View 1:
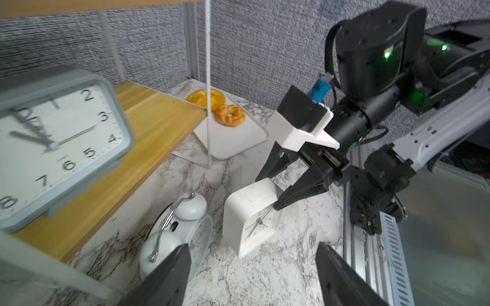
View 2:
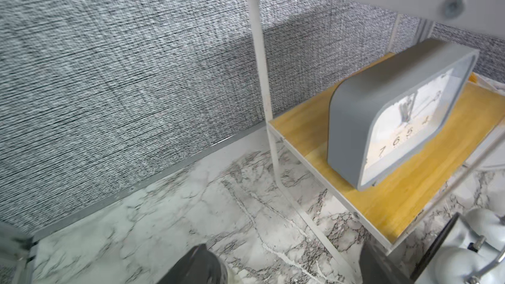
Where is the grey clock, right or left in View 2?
right
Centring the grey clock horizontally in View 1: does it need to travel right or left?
right
